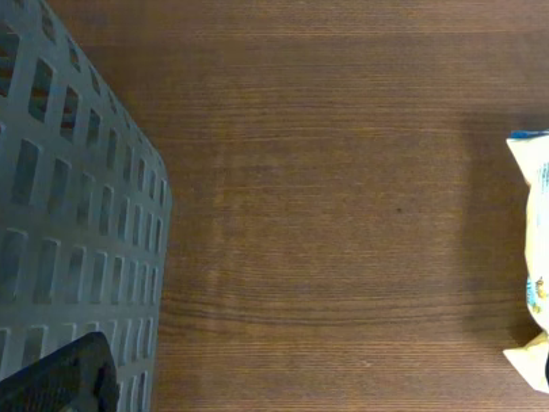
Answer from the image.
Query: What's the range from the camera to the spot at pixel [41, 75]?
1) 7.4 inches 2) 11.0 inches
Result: 1) 7.4 inches
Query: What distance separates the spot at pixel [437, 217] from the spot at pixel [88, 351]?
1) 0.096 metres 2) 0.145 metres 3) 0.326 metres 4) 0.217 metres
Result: 3) 0.326 metres
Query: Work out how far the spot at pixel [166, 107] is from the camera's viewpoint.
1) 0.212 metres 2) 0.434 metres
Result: 2) 0.434 metres
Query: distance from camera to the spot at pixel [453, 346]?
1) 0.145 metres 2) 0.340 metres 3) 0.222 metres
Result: 2) 0.340 metres
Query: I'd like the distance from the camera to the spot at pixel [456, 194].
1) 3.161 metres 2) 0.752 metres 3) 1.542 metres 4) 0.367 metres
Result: 4) 0.367 metres
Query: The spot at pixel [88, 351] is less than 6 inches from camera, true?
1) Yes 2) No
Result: 1) Yes
